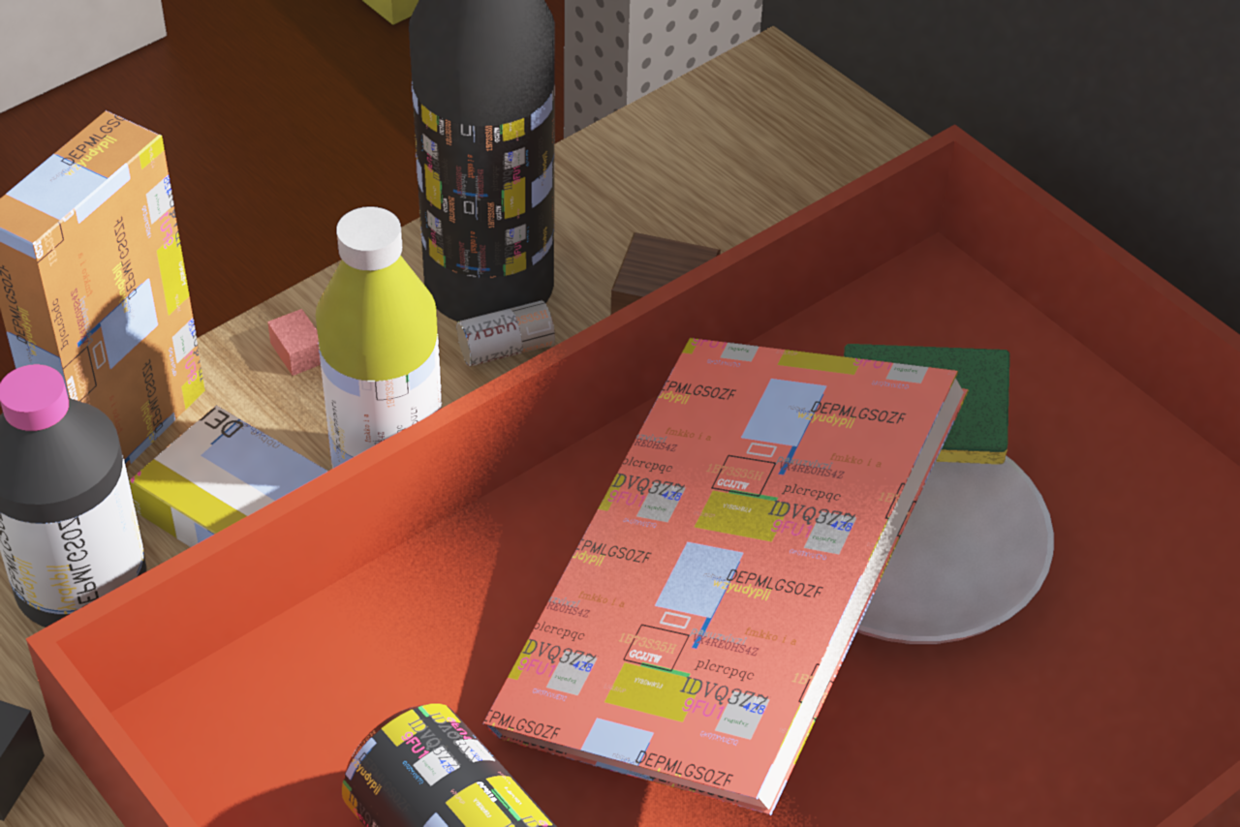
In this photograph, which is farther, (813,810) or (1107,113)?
(1107,113)

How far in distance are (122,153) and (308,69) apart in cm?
161.4

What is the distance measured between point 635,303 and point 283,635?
254 mm

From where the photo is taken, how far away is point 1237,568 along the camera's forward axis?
1.15 metres

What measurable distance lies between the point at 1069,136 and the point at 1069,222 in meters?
0.09

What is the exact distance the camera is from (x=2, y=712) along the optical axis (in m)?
1.03

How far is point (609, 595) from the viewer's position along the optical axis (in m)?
1.07

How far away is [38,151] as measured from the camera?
8.345ft

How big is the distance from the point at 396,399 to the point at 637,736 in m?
0.21

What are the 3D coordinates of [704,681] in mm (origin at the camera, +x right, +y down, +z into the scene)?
(39, 123, 1012)

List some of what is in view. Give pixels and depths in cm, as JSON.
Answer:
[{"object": "bottle", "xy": [62, 499], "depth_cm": 103.6}, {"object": "battery", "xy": [506, 333], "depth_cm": 122.5}]

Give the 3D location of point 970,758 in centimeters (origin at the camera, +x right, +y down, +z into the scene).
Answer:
(17.0, 16.7, 106.7)

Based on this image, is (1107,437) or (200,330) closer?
(1107,437)

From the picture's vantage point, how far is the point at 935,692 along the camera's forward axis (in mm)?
1093

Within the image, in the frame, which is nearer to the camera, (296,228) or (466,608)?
(466,608)

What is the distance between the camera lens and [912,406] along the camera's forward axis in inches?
41.52

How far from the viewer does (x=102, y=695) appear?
1.06m

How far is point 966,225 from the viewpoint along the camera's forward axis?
1.29 meters
